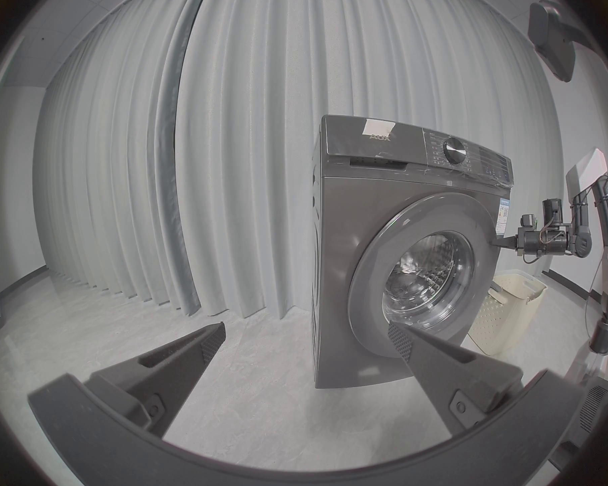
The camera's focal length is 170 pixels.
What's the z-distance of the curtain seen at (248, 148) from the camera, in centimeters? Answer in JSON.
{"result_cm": 70.4}
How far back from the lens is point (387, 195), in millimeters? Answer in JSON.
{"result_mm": 319}
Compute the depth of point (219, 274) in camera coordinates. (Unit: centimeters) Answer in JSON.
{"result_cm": 89.3}
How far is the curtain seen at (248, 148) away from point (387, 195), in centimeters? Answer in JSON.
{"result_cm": 65.9}
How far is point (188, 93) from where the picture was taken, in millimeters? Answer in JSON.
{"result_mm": 540}
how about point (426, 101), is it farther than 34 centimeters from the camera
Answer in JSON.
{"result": true}
